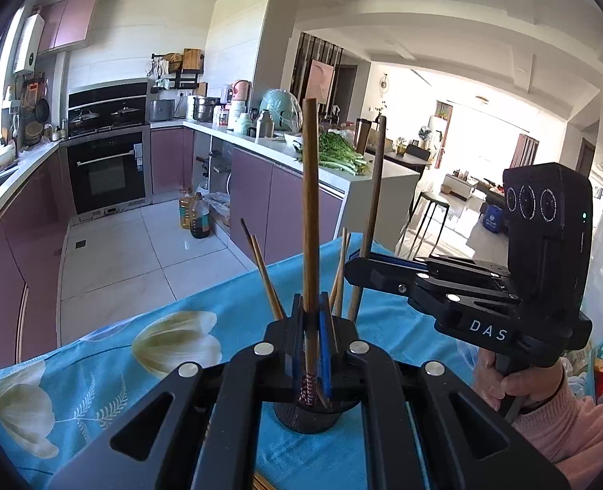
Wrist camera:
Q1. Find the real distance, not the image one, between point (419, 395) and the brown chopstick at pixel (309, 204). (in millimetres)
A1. 83

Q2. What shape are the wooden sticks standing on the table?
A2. They are long, thin and straight.

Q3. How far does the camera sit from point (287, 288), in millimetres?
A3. 420

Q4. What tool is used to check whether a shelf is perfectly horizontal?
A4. A spirit level

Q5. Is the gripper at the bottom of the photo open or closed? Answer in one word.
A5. Closed

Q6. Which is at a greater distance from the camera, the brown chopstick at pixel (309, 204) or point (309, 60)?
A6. point (309, 60)

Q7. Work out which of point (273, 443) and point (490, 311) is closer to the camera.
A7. point (490, 311)

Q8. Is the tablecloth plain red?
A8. No, it's blue with flowers.

